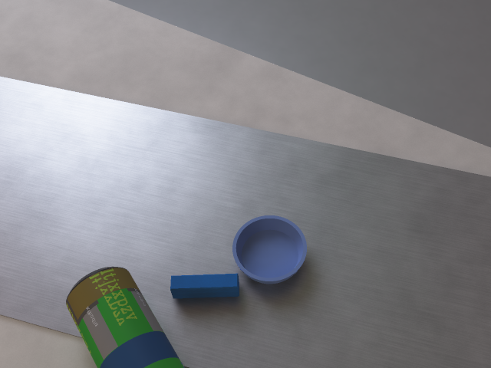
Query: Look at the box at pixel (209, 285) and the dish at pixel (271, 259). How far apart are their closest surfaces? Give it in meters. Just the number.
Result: 0.004
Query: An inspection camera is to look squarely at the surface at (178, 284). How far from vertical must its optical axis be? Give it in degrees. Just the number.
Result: 0
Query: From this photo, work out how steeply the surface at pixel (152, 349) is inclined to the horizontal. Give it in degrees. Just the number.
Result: 29
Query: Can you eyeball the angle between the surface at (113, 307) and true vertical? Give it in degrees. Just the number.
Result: 82
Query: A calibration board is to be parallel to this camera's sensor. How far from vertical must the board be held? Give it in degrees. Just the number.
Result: 56
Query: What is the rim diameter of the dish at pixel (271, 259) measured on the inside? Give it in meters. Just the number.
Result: 0.055
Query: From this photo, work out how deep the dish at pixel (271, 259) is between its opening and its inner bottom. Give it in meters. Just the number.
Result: 0.013
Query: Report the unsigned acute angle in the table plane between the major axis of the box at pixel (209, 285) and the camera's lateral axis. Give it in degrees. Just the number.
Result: 1
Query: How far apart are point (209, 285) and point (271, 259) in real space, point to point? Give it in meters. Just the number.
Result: 0.060
